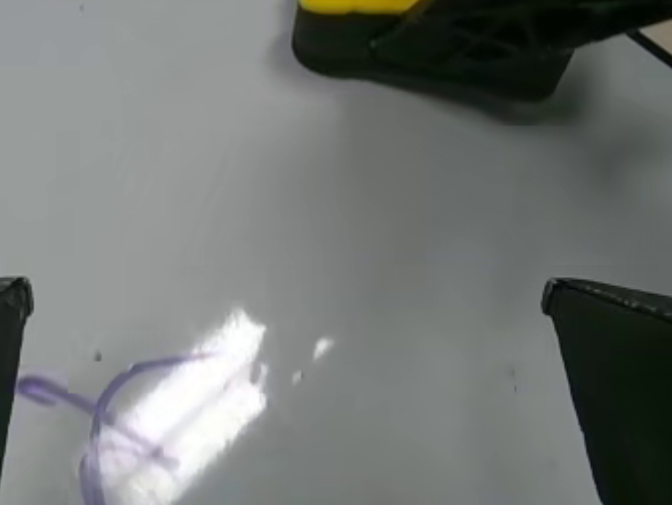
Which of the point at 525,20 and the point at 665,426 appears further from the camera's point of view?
the point at 525,20

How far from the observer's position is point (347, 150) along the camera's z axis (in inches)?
7.46

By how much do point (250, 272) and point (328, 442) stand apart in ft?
0.125

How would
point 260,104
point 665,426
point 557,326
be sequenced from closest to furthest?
point 665,426
point 557,326
point 260,104

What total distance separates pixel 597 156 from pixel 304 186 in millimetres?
82

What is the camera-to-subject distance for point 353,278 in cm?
17.0

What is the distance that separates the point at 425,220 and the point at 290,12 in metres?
0.068

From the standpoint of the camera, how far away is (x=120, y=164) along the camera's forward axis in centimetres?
16.5

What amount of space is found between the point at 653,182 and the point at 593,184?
0.018 metres

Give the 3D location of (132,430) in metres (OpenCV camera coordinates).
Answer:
(-0.036, 0.032, 0.138)

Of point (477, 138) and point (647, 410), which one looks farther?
point (477, 138)

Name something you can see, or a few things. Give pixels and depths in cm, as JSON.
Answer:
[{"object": "drawings", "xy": [118, 424], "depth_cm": 13.8}]

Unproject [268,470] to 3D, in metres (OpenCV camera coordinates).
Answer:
(-0.012, 0.039, 0.141)

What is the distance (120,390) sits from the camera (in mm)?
141

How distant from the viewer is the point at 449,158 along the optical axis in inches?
7.79

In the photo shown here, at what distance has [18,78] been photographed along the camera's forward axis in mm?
167

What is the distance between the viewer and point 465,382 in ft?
0.529

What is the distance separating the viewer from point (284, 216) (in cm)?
17.3
